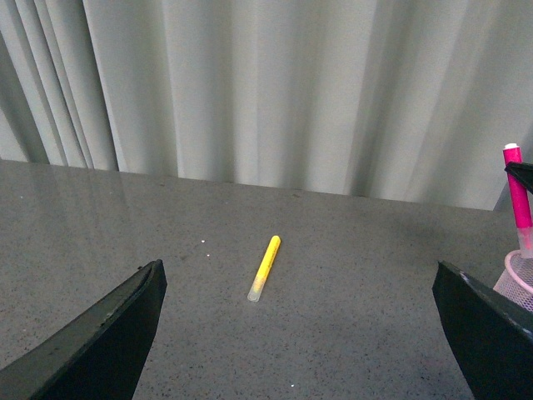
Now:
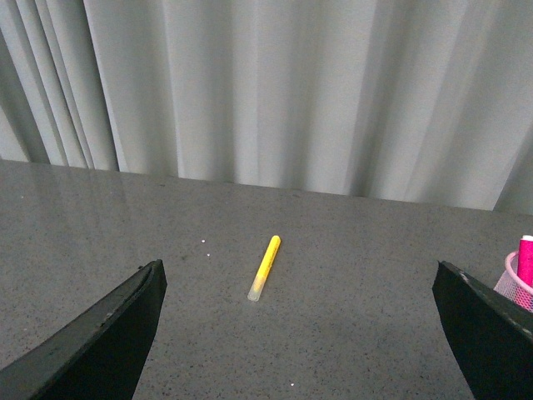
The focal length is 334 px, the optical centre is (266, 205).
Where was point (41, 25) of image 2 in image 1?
[40, 24]
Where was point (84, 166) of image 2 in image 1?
[84, 166]
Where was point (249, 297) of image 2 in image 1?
[249, 298]
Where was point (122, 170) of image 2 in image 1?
[121, 170]
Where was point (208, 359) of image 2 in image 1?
[208, 360]
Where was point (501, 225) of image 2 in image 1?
[502, 225]
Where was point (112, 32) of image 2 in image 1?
[112, 31]
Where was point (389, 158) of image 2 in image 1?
[389, 158]
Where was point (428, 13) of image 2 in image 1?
[428, 13]
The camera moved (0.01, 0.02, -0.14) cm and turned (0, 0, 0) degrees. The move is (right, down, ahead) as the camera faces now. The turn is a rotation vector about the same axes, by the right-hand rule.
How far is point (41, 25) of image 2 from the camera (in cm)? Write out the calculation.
Same point in image 1: (40, 24)
Lens distortion: small
Corrected for the turn = (40, 24) rotated by (0, 0, 0) degrees = (40, 24)
Parallax in x = 40 - 41 = -1 px, too small to triangulate
Depth by eye ~ 58.5 cm
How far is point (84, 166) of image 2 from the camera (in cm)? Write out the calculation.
Same point in image 1: (84, 166)
Lens distortion: small
Corrected for the turn = (84, 166) rotated by (0, 0, 0) degrees = (84, 166)
Parallax in x = 84 - 84 = 0 px, too small to triangulate
Depth by eye ~ 75.4 cm
